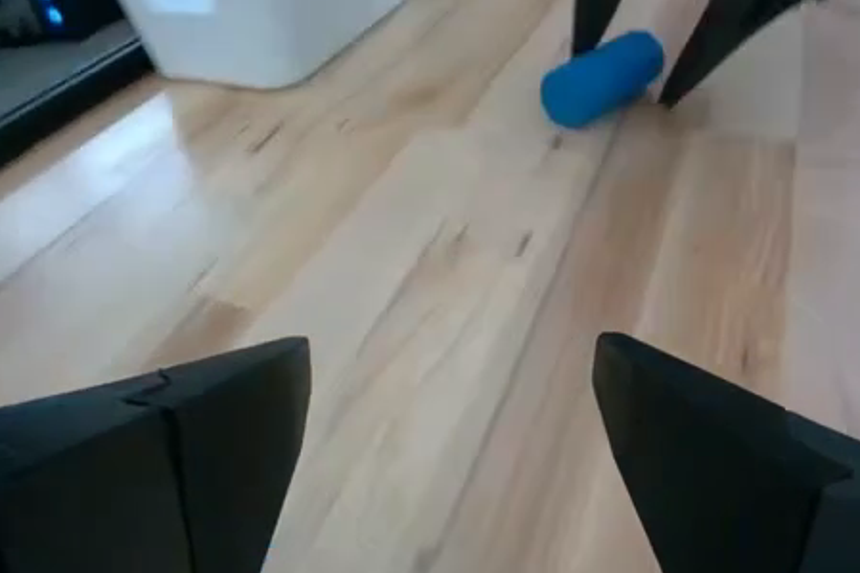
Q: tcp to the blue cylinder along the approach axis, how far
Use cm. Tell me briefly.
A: That'd be 21.9 centimeters.
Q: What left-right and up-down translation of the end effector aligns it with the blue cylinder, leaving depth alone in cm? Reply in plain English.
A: 9.0 centimeters to the right and 3.4 centimeters up in the gripper's own frame.
